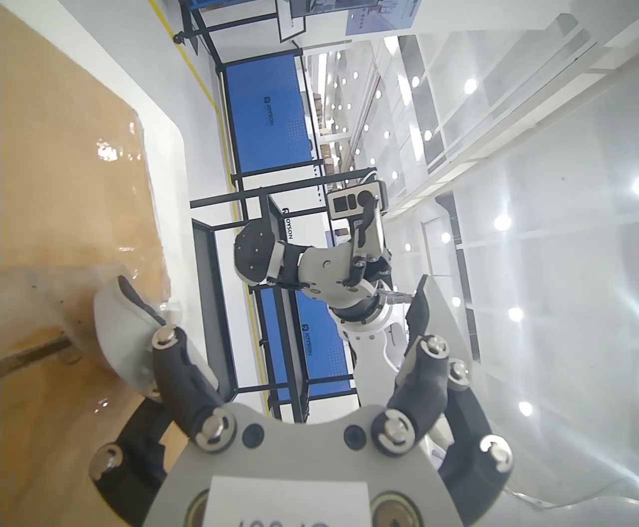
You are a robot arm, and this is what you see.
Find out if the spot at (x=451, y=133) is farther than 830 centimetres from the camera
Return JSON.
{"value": false}

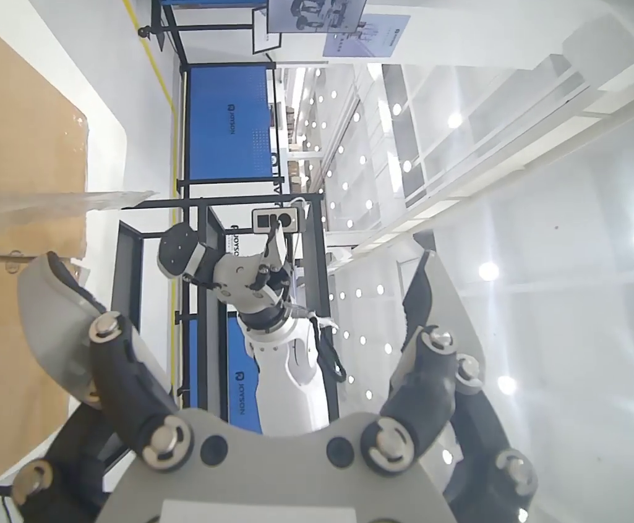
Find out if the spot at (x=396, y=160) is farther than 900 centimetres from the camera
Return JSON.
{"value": false}

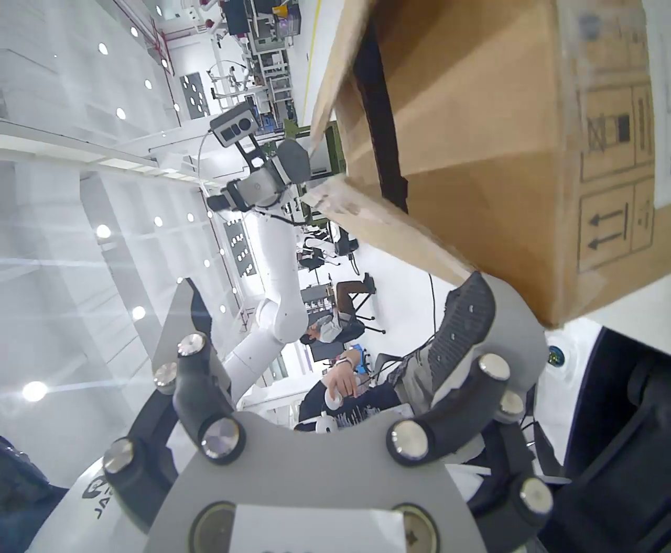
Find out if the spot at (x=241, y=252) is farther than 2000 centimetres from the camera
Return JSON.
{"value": false}

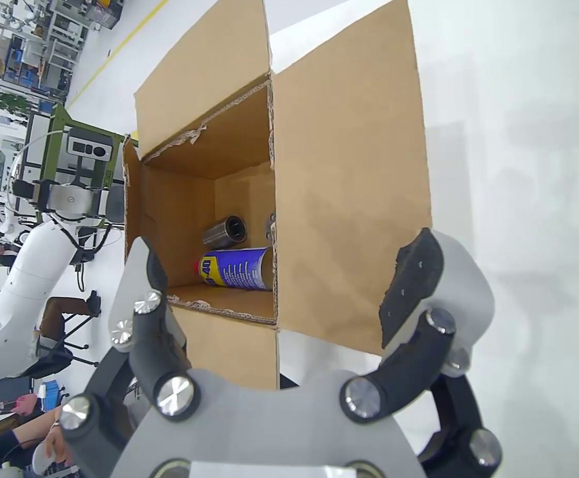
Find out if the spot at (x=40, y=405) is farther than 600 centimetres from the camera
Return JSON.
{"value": false}

